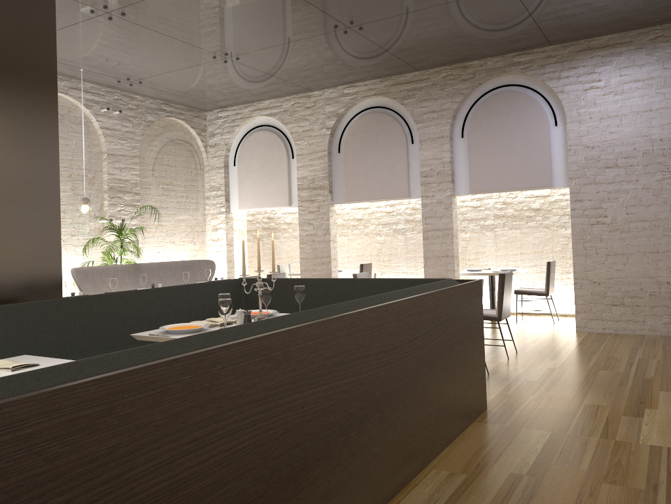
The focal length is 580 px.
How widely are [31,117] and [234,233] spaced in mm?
8024

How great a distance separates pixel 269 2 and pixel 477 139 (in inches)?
149

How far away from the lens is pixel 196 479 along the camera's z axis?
5.81 feet

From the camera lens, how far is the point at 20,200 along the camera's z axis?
13.3 feet

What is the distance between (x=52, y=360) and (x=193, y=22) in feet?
15.6

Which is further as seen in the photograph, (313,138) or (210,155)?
(210,155)

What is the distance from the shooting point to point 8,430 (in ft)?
4.21

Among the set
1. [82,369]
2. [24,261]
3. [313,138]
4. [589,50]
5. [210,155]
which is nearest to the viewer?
[82,369]

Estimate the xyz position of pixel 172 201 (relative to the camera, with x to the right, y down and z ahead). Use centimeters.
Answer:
(-283, -46, 1004)

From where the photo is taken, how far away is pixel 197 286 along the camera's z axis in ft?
16.0

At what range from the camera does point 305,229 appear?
390 inches

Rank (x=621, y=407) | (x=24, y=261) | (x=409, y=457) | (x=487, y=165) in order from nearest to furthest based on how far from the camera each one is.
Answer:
(x=409, y=457)
(x=24, y=261)
(x=621, y=407)
(x=487, y=165)

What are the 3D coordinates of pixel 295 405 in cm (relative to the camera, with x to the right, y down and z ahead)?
(-15, 68, 223)

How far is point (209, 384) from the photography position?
1834 millimetres

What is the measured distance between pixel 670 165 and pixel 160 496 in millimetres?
7383

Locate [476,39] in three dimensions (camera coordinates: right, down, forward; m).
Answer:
(1.82, -2.43, 7.53)

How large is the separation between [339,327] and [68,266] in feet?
22.6

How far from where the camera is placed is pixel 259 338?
2.06 metres

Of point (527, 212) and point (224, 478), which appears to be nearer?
point (224, 478)

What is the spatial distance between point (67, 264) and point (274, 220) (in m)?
4.64

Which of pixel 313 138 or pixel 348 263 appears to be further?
pixel 348 263

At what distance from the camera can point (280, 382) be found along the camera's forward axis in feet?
7.07

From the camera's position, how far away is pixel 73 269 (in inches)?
285
